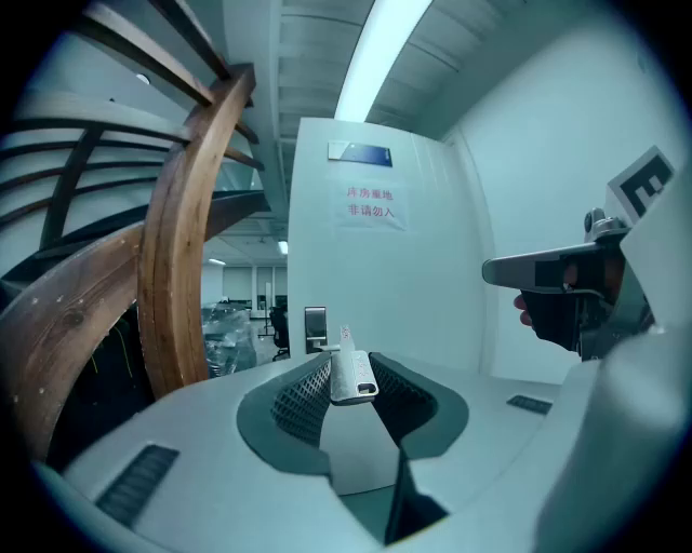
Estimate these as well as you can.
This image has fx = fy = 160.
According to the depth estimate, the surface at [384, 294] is 0.571 meters from the camera.
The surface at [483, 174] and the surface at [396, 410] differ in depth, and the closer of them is the surface at [396, 410].
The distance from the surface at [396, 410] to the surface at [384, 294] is 0.514 meters.
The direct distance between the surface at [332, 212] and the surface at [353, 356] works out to 0.542 meters.
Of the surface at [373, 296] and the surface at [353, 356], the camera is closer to the surface at [353, 356].
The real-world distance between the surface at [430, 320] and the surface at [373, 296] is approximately 0.263 meters.
